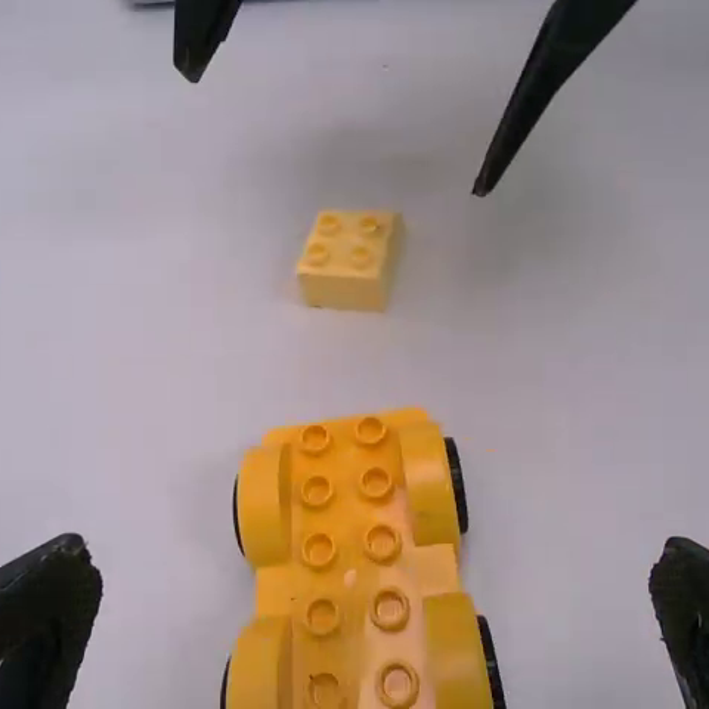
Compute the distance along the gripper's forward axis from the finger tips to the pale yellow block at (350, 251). 13.6 centimetres ahead.
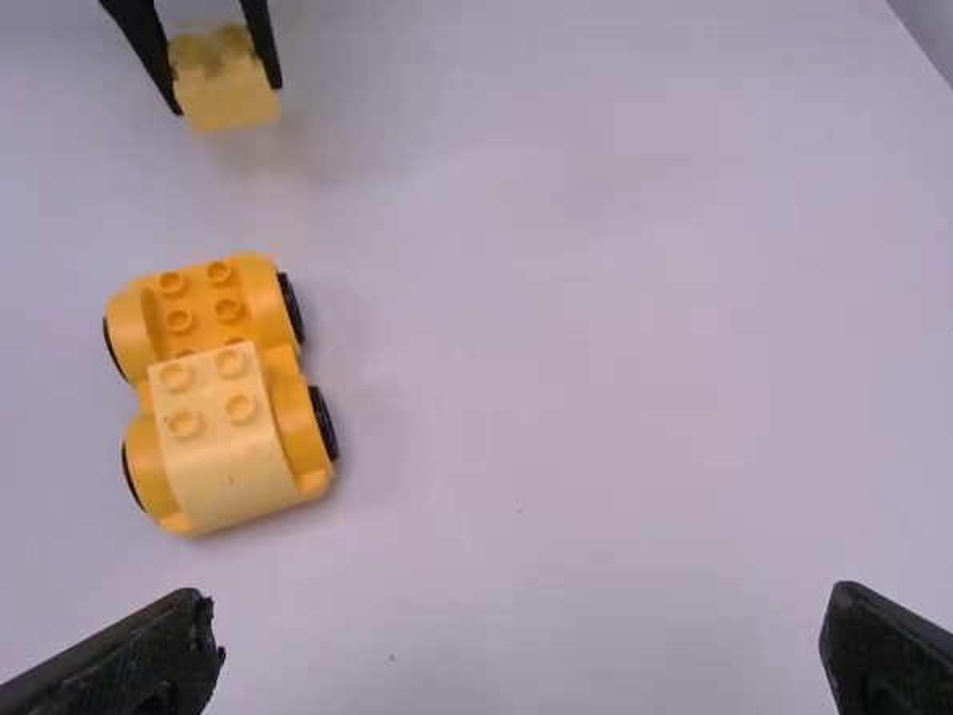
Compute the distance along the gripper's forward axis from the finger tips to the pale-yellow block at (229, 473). 8.4 centimetres ahead.
